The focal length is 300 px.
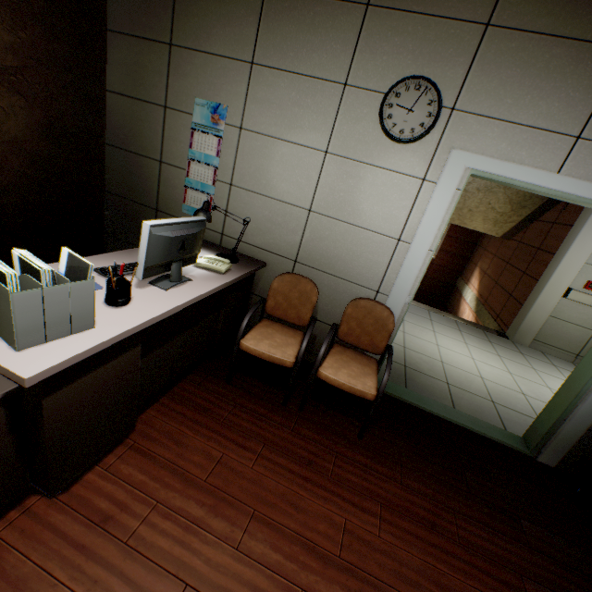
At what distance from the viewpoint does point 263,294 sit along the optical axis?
10.0 ft

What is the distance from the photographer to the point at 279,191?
2.69 metres

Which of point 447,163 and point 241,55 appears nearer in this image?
point 447,163

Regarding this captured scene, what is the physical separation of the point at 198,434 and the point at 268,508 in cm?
65

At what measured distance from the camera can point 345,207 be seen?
8.37 ft

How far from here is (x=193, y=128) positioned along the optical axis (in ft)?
9.05

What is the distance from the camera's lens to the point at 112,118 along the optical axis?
301 centimetres

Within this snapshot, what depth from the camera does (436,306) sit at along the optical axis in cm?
1044

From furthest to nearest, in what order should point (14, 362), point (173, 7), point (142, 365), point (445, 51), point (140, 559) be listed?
point (173, 7), point (445, 51), point (142, 365), point (140, 559), point (14, 362)

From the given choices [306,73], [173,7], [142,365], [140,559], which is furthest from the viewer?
[173,7]

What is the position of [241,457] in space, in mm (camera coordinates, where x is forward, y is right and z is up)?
(1926, -352, -1050)

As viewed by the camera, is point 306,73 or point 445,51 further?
point 306,73

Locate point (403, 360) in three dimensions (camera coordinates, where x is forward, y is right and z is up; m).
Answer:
(3.67, 1.33, -0.80)

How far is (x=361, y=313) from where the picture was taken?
2.57 m

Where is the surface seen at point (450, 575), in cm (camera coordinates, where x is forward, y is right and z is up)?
(162, 84, -153)

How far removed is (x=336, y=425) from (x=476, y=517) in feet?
3.50

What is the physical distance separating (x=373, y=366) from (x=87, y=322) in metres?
2.02

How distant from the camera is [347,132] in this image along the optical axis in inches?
93.6

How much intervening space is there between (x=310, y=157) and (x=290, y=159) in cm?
18

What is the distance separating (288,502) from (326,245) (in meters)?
1.96

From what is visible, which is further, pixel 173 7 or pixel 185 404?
pixel 173 7

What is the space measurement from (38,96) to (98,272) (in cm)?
190

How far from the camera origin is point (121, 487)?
158 cm
